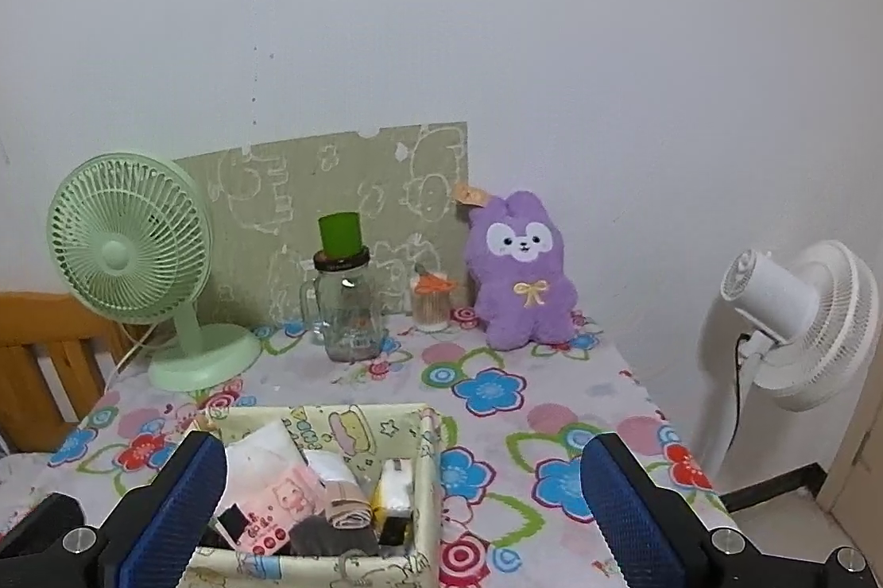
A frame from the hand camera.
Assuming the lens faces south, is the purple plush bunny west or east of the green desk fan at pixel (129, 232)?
west
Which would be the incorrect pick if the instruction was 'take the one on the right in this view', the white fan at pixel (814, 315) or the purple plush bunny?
the purple plush bunny
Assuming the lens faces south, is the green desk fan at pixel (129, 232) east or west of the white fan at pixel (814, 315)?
east
